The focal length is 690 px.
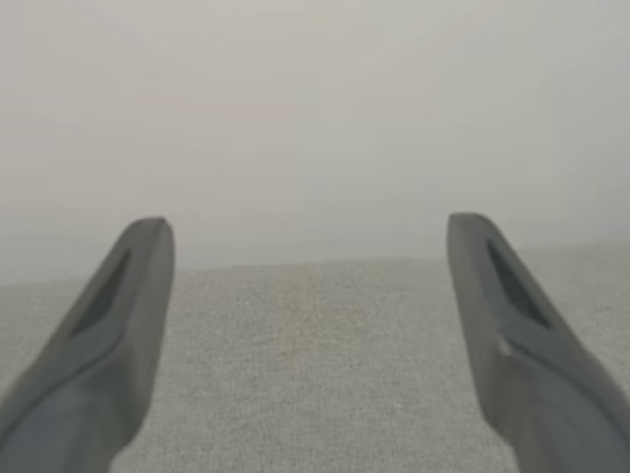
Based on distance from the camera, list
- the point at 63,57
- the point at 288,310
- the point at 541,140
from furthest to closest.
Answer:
1. the point at 541,140
2. the point at 63,57
3. the point at 288,310

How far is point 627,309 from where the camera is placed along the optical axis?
16.74 inches

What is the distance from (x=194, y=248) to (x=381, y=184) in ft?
0.649

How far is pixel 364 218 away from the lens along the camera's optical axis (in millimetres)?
712

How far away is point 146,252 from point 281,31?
1.821ft

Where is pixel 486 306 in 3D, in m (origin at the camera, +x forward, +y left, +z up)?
(0.086, -0.021, -0.009)

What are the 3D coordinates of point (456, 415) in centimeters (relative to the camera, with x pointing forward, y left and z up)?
(34.4, -6.8, -8.6)

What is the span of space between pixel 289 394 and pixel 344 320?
0.252 feet

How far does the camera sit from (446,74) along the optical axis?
2.138ft

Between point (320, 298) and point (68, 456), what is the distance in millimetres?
389

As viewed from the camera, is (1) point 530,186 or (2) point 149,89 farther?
(1) point 530,186

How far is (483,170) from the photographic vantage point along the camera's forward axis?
70.2 cm

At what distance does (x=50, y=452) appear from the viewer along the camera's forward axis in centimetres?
7.1

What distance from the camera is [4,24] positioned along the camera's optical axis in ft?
1.934

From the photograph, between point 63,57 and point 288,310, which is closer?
point 288,310

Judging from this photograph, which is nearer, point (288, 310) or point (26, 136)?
point (288, 310)

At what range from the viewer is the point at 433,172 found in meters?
0.696

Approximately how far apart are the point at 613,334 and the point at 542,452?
358 mm

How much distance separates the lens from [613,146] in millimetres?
706

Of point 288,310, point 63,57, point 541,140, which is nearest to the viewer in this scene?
point 288,310

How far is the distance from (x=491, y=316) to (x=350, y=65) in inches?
22.83

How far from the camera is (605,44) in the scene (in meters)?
0.655

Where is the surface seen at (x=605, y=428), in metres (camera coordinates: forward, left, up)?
(0.070, -0.029, -0.019)
